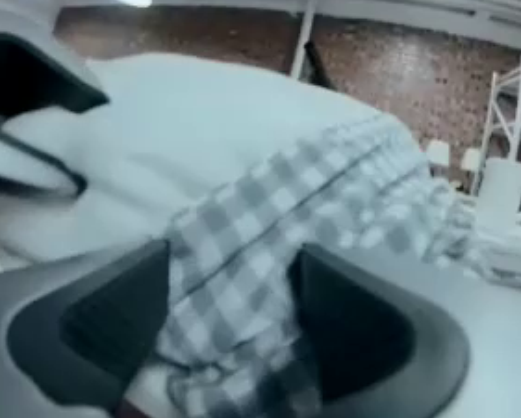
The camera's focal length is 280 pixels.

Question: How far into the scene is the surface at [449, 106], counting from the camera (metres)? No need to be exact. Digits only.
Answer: 2.5

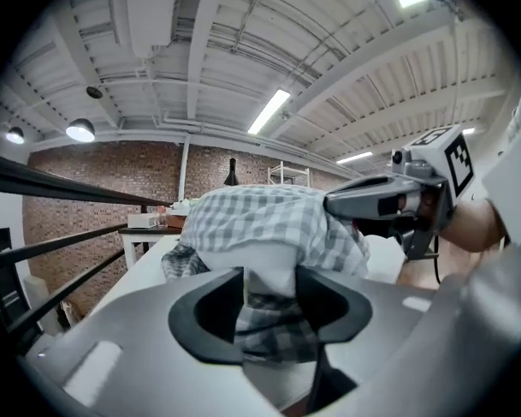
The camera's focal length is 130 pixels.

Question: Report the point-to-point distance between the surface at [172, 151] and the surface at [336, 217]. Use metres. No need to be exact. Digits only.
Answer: 3.4

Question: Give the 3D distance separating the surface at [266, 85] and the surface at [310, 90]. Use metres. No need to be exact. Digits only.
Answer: 0.8

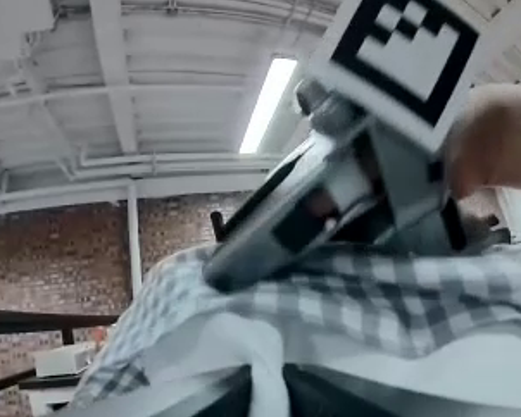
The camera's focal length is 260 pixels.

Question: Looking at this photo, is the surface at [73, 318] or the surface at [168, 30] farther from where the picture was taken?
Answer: surface at [168, 30]

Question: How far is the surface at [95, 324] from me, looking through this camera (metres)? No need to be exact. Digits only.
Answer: 1.5

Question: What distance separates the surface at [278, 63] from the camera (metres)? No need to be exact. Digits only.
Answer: 1.7

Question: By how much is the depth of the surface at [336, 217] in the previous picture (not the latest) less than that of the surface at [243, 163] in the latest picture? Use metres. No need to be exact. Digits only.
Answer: 3.2

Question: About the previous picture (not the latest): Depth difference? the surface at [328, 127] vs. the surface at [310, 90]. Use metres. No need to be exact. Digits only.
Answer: 1.1

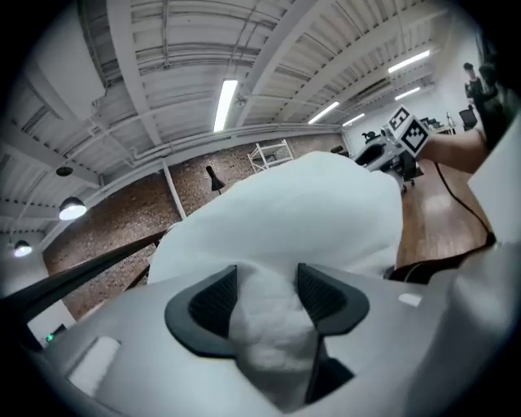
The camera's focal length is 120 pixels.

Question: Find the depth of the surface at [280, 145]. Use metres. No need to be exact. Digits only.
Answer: 3.2

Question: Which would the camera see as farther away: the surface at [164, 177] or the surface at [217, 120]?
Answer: surface at [164, 177]

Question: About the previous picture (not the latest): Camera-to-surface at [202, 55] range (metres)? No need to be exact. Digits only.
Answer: 2.2

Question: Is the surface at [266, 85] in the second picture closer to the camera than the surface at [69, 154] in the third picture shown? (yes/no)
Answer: yes

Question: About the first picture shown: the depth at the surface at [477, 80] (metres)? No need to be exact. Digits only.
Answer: 2.3

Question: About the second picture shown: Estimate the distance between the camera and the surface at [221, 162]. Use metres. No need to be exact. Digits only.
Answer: 3.0

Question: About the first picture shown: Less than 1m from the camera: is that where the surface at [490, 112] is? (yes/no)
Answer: no

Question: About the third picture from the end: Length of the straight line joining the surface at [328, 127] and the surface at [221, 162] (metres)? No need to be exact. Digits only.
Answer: 2.9

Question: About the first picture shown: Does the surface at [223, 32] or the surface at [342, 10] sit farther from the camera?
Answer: surface at [223, 32]

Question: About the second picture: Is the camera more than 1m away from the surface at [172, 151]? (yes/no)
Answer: yes

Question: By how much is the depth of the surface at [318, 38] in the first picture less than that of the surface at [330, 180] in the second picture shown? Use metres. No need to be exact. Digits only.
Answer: 1.9

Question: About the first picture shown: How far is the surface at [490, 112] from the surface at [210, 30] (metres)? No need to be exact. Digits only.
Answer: 3.5

